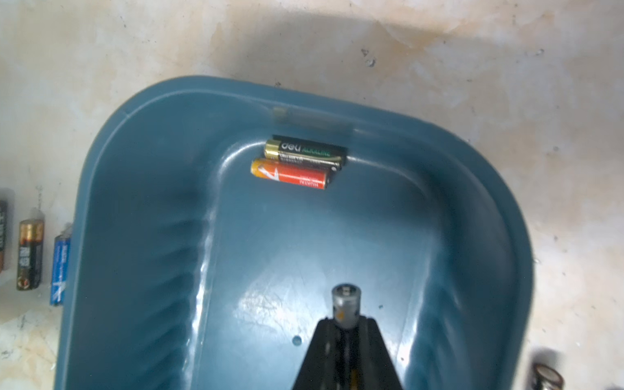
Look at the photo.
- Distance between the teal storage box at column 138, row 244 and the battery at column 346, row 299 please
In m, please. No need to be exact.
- Approximately 0.11 m
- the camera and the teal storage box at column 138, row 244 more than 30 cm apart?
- No
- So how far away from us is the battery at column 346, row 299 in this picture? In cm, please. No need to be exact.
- Approximately 8 cm
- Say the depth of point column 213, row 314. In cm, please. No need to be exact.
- Approximately 18 cm
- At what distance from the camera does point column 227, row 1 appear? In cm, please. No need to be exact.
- Approximately 16 cm
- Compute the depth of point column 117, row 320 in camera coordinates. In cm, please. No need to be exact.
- Approximately 14 cm
